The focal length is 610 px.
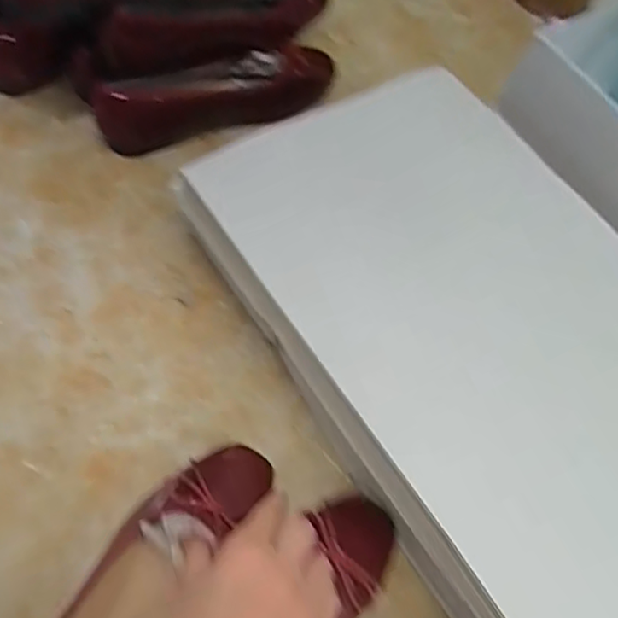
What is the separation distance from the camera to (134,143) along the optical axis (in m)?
0.561

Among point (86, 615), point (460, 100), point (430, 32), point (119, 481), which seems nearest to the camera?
point (86, 615)

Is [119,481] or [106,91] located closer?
[119,481]

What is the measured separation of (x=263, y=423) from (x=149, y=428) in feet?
0.282

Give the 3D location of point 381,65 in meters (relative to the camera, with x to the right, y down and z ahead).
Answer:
(0.076, -0.270, 0.714)

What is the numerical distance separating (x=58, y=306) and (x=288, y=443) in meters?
0.216

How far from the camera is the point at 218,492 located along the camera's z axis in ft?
1.315

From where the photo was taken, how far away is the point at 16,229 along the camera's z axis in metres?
0.504

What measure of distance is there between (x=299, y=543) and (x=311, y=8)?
0.485 m

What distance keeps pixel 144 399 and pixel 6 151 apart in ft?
0.913

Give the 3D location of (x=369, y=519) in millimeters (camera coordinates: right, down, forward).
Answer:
(39, 145, 415)

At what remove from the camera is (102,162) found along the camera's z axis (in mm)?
553

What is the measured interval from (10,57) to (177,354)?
324 mm

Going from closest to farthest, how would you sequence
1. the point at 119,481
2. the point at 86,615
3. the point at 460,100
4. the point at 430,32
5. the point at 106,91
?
1. the point at 86,615
2. the point at 119,481
3. the point at 460,100
4. the point at 106,91
5. the point at 430,32

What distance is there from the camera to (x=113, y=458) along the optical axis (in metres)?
0.426

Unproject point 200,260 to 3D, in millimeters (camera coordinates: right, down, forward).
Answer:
(-97, -41, 526)

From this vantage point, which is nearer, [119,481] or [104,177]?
[119,481]

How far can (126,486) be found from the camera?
420 millimetres

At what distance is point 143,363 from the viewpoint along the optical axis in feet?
1.533

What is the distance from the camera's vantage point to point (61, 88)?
1.883 feet

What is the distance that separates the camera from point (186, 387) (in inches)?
18.24

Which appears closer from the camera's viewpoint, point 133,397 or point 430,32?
point 133,397

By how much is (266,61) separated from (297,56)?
0.099 ft
